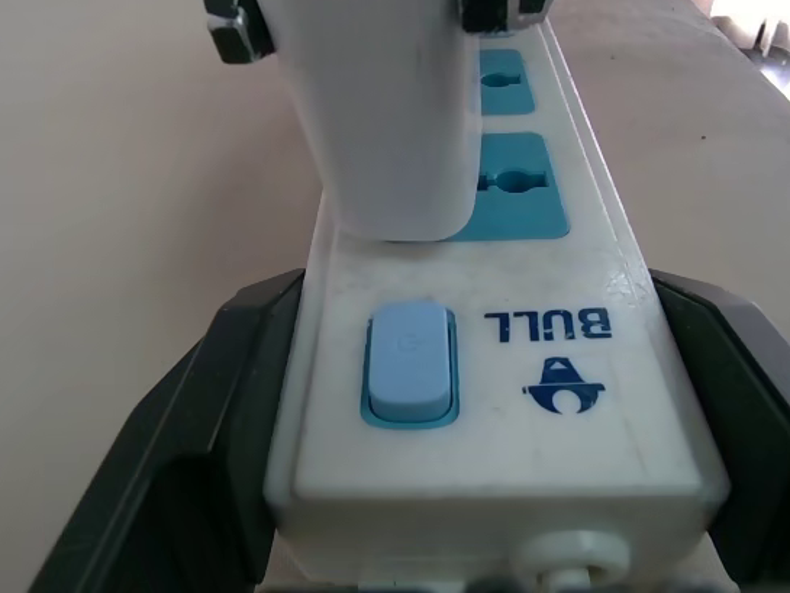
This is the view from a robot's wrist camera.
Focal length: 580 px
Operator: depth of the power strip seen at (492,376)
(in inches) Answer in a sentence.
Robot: The estimated depth of the power strip seen at (492,376) from the camera is 3.1 in.
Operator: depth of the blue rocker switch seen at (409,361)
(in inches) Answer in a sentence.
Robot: The estimated depth of the blue rocker switch seen at (409,361) from the camera is 3.0 in.
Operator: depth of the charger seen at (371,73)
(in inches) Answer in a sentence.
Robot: The estimated depth of the charger seen at (371,73) from the camera is 2.5 in.
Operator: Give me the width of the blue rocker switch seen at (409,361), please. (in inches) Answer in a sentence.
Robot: The blue rocker switch seen at (409,361) has a width of 0.5 in.
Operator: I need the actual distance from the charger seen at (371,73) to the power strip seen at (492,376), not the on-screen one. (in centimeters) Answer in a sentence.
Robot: The actual distance between the charger seen at (371,73) and the power strip seen at (492,376) is close to 4.3 cm.
